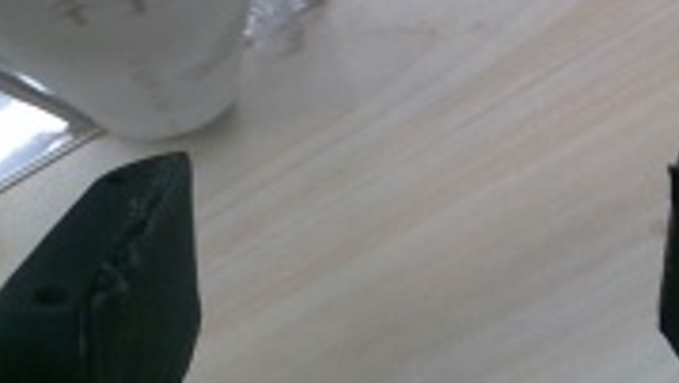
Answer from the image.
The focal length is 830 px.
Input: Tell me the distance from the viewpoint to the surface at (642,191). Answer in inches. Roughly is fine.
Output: It's 10 inches away.
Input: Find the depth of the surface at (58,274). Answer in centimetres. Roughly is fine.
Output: 7 centimetres, roughly.
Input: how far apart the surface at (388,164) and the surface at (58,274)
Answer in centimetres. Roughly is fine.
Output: 18 centimetres
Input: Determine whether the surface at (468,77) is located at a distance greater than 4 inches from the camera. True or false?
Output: true
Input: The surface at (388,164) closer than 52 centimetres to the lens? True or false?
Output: true
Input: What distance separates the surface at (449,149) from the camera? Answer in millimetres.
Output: The surface at (449,149) sits about 248 millimetres away.
